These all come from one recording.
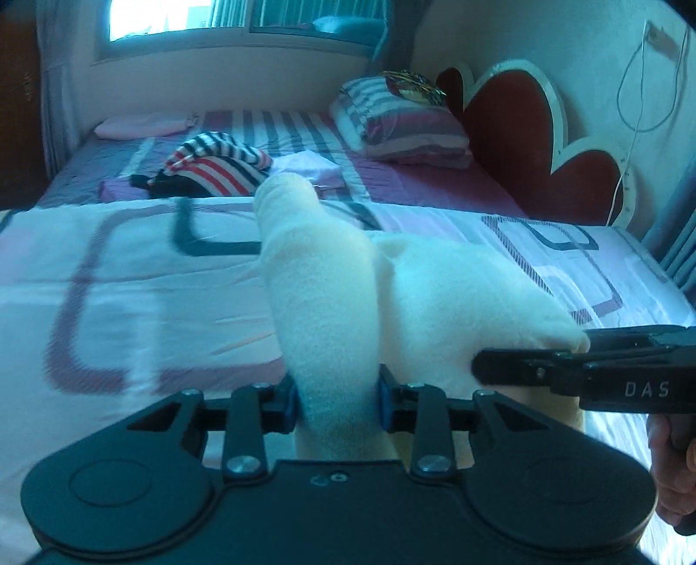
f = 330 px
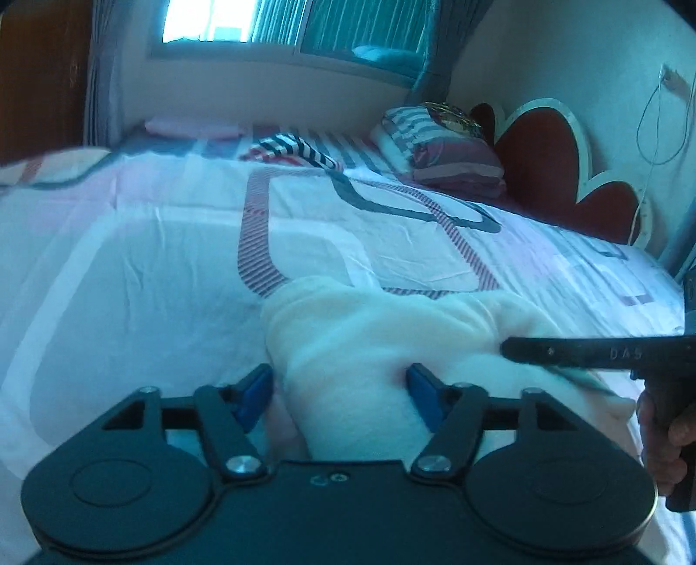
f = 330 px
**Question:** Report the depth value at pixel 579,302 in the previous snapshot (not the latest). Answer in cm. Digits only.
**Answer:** 40.3

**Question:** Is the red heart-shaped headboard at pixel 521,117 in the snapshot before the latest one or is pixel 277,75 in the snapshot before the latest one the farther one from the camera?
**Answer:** pixel 277,75 in the snapshot before the latest one

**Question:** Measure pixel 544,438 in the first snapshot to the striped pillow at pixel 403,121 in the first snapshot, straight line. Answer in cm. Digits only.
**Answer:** 137.0

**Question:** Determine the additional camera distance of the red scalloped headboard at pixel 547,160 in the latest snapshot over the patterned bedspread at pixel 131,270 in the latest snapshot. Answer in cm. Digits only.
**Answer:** 105.0

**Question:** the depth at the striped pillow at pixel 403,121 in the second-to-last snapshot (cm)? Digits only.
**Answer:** 118.8

